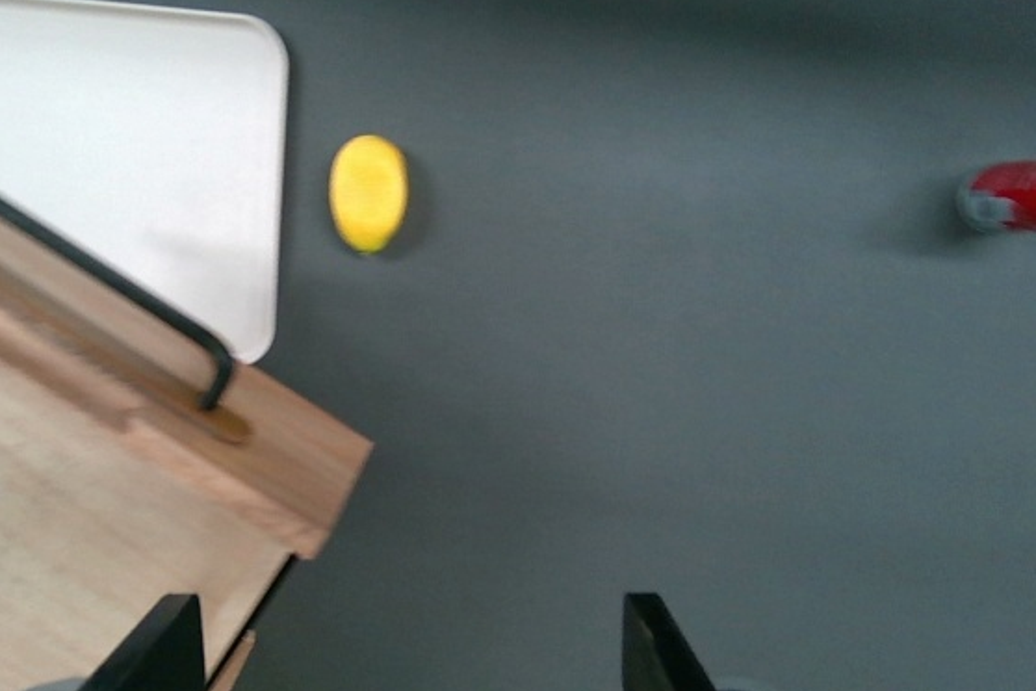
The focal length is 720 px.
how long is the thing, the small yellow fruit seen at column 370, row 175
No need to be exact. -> It comes to about 8 centimeters.
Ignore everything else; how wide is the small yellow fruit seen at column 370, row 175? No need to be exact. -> Maybe 6 centimeters.
